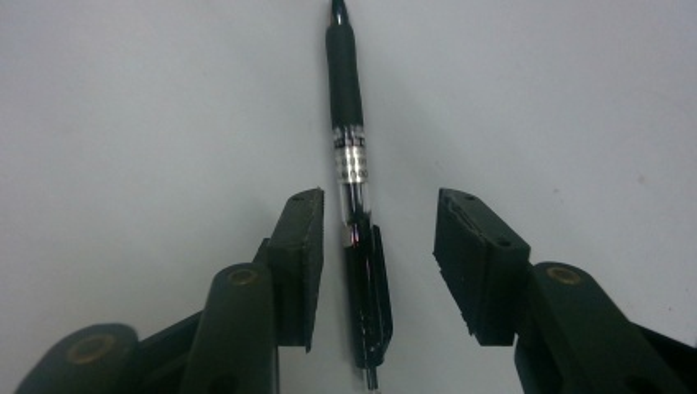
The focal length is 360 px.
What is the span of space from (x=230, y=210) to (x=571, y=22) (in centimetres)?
17.4

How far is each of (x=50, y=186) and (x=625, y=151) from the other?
23.4 centimetres

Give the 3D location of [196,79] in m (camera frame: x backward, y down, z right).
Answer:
(-0.125, -0.041, -0.053)

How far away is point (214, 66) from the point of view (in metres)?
0.13

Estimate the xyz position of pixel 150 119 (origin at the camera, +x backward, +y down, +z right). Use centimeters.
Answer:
(-12.1, -2.6, -6.7)

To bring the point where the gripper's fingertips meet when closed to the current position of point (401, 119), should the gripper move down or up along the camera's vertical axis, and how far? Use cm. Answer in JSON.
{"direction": "up", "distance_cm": 3.7}

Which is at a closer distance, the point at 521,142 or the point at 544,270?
the point at 544,270

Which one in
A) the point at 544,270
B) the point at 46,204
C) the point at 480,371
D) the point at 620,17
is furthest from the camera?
the point at 620,17

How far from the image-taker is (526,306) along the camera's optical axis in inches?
2.75

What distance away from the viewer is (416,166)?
143 mm

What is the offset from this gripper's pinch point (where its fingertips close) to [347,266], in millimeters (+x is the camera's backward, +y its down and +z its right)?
(-15, 19, -9)

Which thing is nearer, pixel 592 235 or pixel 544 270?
pixel 544 270

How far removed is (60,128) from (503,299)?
5.47 inches

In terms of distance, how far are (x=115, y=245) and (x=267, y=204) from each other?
5.0 cm

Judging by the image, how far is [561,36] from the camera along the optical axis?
6.45 inches

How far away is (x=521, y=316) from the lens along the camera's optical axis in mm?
72

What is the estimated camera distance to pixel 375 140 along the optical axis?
5.48 inches

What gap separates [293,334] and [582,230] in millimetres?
145

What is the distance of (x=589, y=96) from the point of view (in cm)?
16.5

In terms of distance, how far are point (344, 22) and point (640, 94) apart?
15.1 centimetres

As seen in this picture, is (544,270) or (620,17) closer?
(544,270)

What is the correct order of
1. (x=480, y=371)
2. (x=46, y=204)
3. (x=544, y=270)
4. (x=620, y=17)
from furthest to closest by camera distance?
(x=620, y=17) > (x=480, y=371) > (x=46, y=204) > (x=544, y=270)

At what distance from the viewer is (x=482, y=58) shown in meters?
0.15

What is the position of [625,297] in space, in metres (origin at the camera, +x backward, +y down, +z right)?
(-0.162, 0.047, 0.127)

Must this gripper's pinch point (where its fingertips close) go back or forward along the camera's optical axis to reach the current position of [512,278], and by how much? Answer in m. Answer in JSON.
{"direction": "back", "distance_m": 0.040}

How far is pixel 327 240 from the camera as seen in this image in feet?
0.43

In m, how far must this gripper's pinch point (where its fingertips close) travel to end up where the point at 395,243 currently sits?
0.03
